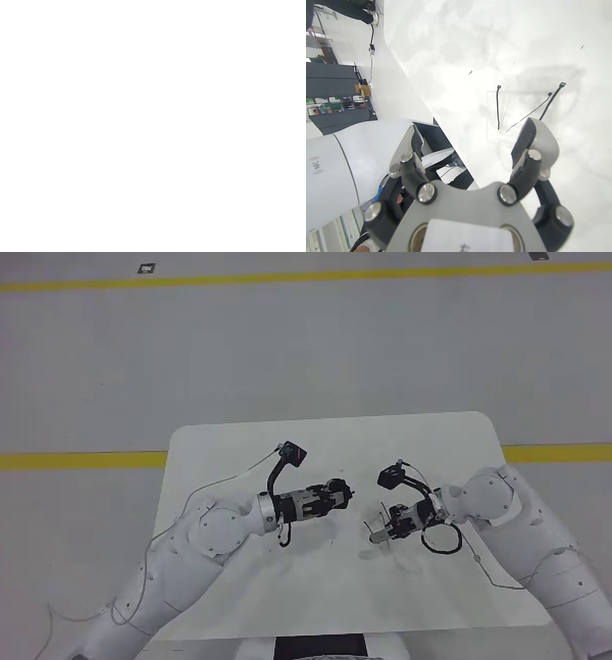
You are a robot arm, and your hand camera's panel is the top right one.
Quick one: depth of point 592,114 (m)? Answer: Point 592,114 appears at a camera distance of 0.133 metres.
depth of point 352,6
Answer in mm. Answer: The range from the camera to point 352,6 is 1745 millimetres.
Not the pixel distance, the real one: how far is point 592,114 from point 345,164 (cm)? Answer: Straight-line distance, point 592,114 to point 345,164: 48.1 centimetres.
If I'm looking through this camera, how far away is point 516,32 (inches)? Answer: The camera sees point 516,32 at a depth of 6.4 inches.
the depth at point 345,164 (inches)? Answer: Looking through the camera, point 345,164 is about 10.1 inches away.
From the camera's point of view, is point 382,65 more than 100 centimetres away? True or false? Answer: true
